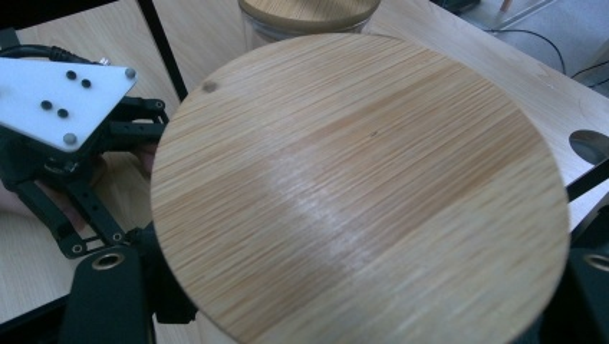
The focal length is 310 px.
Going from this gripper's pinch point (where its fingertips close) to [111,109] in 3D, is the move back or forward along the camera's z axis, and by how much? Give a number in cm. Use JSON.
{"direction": "forward", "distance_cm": 5.7}

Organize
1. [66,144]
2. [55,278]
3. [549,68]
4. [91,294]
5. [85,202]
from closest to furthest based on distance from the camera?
[91,294], [66,144], [85,202], [55,278], [549,68]

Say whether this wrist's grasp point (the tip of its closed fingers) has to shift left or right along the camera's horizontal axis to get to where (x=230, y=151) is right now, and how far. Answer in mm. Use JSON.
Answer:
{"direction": "left", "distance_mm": 25}

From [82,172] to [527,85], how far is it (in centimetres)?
44.8

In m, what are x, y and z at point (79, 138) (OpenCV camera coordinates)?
(-0.115, -0.017, 0.159)

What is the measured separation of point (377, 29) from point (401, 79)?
39.1cm

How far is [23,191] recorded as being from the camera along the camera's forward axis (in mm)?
179

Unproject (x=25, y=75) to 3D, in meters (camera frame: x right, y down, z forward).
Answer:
(-0.136, -0.047, 0.151)

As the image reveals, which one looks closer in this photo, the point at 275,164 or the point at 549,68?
the point at 275,164

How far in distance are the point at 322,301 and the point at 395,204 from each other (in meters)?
0.024

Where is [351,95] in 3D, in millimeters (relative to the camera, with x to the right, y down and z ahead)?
(12, -19, 78)

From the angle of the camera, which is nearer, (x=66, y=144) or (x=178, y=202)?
(x=178, y=202)

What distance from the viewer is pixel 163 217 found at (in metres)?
0.062

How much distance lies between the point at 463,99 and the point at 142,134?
0.729 feet

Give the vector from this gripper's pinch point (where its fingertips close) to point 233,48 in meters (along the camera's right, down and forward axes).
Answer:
(-0.098, -0.164, 0.283)

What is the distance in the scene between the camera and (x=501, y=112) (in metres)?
0.076

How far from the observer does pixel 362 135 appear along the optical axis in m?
0.072

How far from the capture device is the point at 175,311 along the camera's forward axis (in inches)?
3.05

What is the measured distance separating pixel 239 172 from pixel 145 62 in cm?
38.5

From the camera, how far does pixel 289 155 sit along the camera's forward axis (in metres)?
0.069

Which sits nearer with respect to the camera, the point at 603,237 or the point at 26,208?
the point at 603,237

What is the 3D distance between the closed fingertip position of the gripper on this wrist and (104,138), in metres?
0.183

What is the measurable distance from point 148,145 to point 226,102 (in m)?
0.206

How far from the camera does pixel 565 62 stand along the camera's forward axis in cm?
145.6

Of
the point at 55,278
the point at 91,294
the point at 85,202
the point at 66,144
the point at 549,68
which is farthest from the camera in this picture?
the point at 549,68

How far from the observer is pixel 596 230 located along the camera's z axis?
4.22 inches

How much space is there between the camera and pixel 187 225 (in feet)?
0.200
